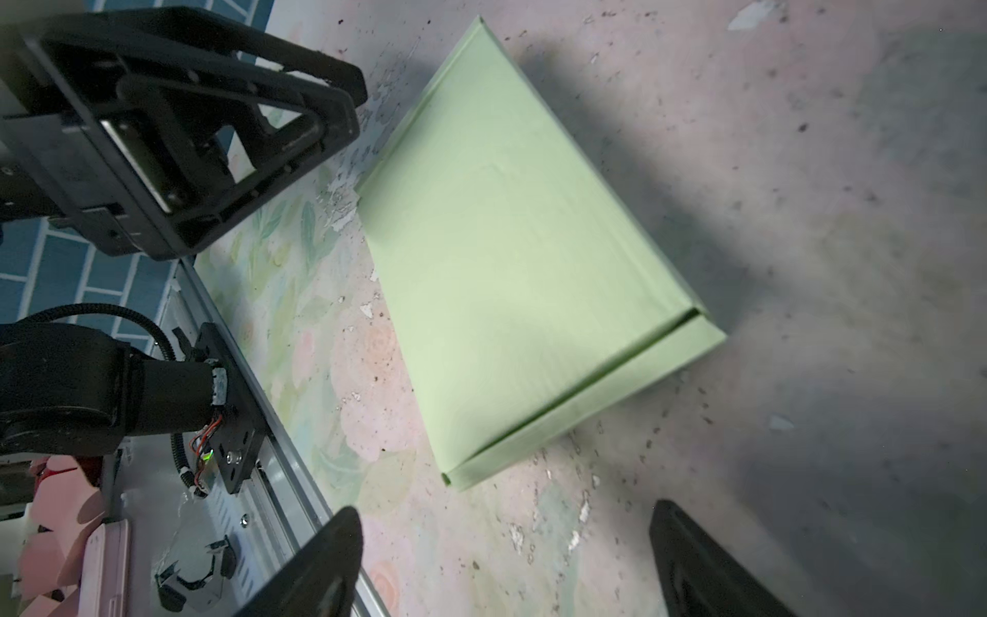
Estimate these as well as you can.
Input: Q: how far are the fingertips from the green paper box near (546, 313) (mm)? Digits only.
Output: 57
